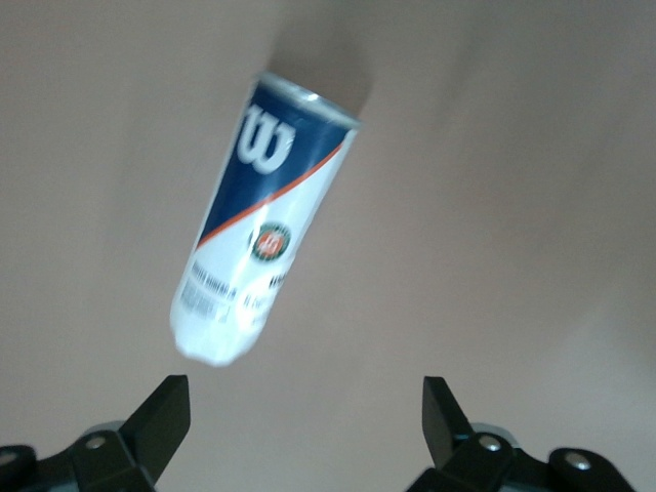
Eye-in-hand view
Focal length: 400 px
Input: Checking alignment with the can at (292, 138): does the arm go left or right?
1. right
2. left
Output: 2
Input: How far ahead, along the approach direction, is the can from the gripper fingers?
1. 121 mm
2. 78 mm
Output: 2
Input: Should the arm shift up or down, in the image from its camera, to be aimed at the can?
1. down
2. up
Output: 2
